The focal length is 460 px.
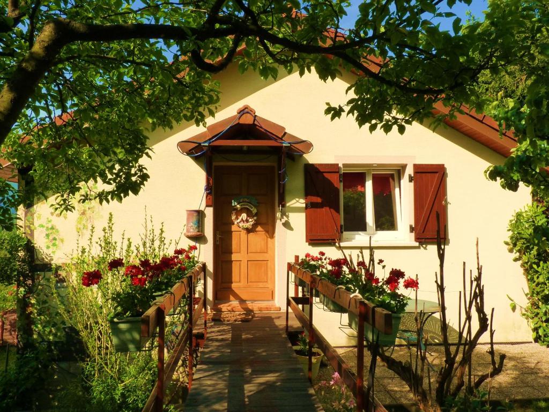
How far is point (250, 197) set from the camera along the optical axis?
7.04 meters

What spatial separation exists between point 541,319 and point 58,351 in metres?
7.02

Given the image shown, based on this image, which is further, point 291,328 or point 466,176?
point 466,176

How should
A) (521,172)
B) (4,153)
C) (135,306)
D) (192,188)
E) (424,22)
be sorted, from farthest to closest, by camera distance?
(192,188) → (4,153) → (521,172) → (135,306) → (424,22)

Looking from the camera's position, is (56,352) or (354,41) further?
(56,352)

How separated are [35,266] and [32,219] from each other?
678 mm

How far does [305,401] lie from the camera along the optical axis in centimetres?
359

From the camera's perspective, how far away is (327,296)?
354 centimetres

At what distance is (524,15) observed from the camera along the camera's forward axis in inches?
110

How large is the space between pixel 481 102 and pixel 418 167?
150 inches

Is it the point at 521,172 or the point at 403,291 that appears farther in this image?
the point at 403,291

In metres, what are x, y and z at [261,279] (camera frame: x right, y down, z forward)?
(-0.19, 1.13, 7.09)

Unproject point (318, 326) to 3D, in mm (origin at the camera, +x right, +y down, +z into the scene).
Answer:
(667, 1814, 6906)

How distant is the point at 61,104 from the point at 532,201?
686cm

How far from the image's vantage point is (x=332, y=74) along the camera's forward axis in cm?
325

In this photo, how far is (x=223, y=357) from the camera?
4754 millimetres

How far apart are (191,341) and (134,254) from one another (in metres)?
2.67

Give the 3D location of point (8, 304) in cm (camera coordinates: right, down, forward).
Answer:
(-396, 146, 682)

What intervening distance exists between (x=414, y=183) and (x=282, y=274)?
8.14ft

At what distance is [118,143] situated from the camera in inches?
179

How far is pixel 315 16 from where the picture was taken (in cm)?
312

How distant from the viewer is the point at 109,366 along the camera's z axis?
195 inches

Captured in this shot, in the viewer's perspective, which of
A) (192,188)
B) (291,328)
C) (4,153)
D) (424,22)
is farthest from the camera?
(192,188)
